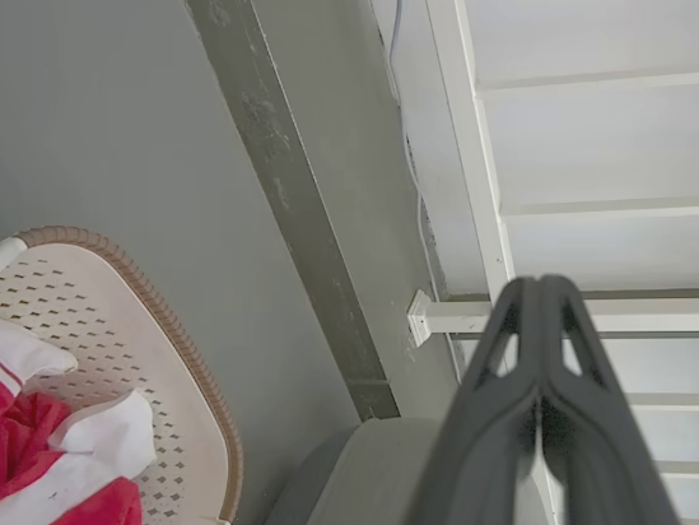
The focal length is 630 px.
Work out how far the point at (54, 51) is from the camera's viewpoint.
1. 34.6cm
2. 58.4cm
2.
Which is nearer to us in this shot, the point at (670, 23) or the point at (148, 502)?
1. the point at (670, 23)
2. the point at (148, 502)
2.
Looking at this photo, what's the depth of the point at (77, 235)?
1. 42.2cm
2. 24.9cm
1.
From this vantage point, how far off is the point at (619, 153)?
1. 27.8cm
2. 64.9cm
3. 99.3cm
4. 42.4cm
3.
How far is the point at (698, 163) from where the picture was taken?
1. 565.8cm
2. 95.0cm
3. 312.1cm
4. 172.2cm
2.
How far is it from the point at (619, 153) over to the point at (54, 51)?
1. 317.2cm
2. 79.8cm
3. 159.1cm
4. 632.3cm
2.
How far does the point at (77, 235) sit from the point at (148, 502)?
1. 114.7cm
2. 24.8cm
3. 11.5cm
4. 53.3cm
2.
